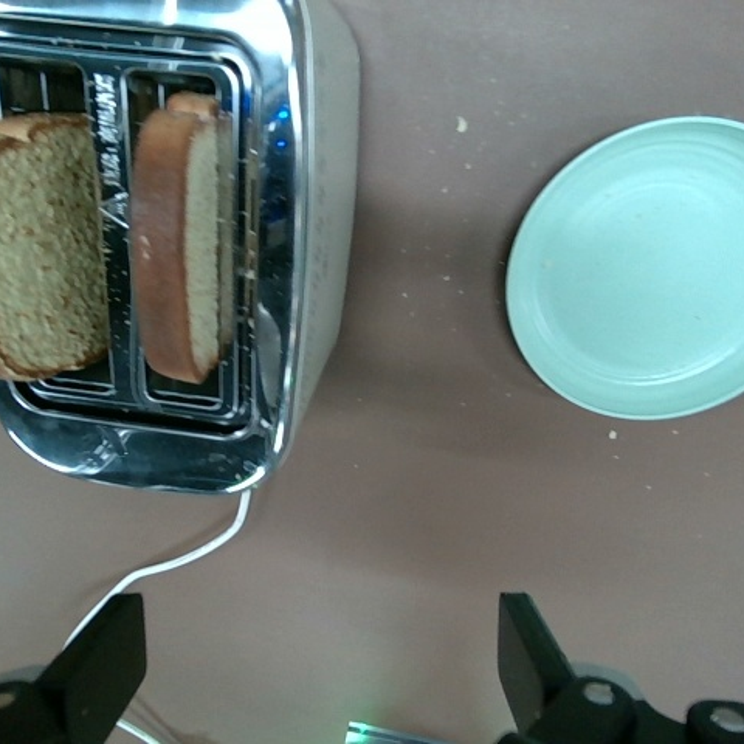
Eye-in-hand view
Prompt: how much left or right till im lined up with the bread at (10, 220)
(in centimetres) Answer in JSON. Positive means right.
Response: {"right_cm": -12.3}

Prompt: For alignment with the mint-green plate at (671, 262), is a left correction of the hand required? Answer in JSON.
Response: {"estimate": false}

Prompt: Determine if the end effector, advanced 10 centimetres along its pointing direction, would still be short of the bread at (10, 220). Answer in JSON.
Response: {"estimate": false}

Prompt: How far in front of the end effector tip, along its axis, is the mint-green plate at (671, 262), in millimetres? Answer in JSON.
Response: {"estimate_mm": 247}

